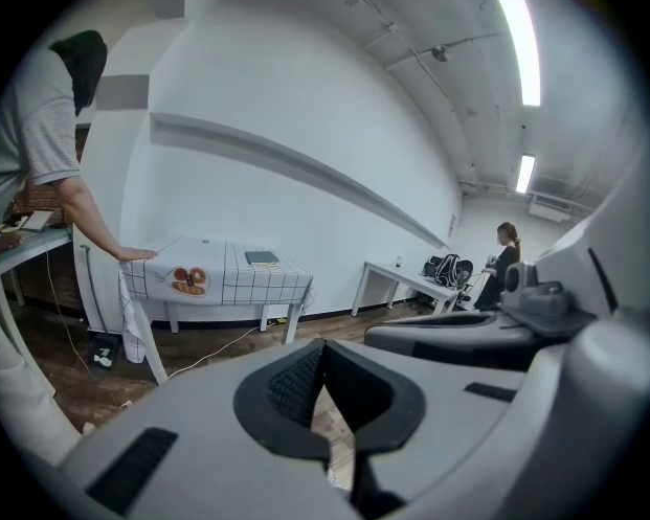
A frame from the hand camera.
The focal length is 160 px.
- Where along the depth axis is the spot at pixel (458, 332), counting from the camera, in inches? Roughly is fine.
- 3 in or so.
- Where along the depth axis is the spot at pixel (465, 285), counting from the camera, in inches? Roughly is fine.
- 62 in or so.
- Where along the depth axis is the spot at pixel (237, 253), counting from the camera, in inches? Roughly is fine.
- 31 in or so.
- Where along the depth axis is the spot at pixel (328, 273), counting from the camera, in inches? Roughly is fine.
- 64 in or so.
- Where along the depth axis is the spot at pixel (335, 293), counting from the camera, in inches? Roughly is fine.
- 70 in or so.
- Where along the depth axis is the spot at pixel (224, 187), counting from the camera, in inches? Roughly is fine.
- 36 in or so.
